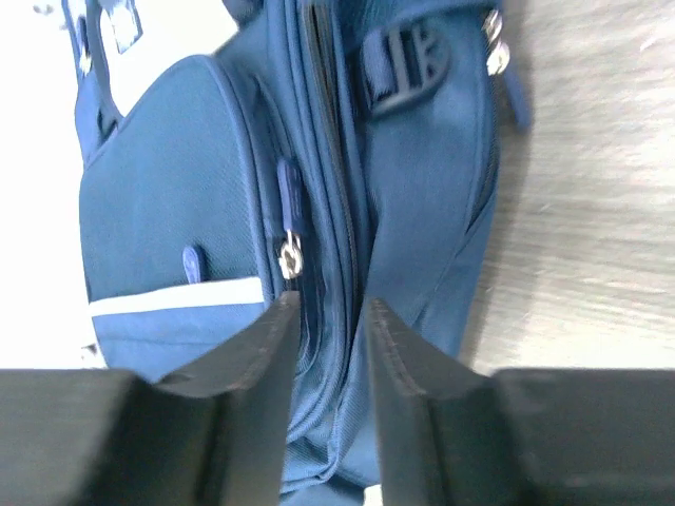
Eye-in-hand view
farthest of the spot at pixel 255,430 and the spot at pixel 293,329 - The spot at pixel 293,329.
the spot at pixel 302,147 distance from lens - 149 mm.
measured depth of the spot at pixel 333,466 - 182 mm.
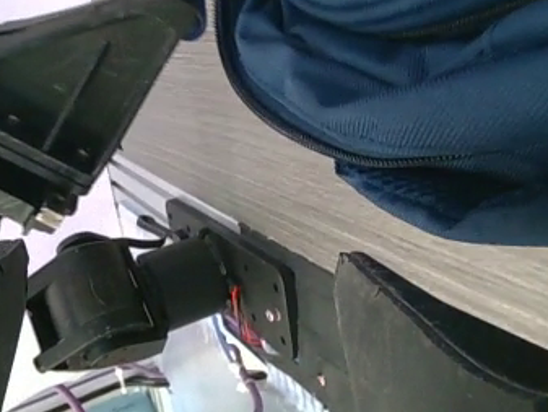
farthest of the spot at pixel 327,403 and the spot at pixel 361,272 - The spot at pixel 327,403.
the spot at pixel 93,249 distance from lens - 431 mm.
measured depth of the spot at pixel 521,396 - 72 mm.
